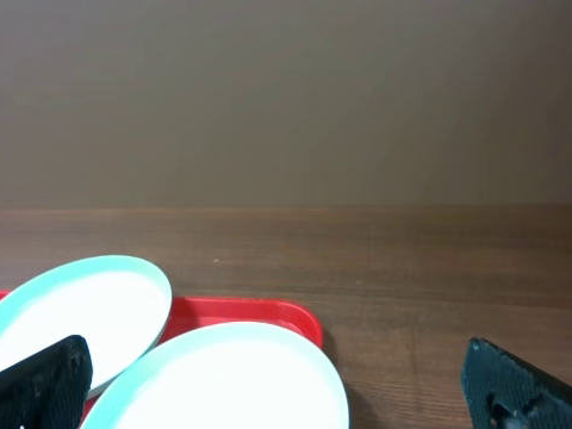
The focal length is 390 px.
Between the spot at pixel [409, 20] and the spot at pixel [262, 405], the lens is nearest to the spot at pixel [262, 405].
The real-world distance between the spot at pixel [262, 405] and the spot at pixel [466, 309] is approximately 0.225 metres.
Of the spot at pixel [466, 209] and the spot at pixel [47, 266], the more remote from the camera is the spot at pixel [466, 209].
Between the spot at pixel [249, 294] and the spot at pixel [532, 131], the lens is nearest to the spot at pixel [249, 294].
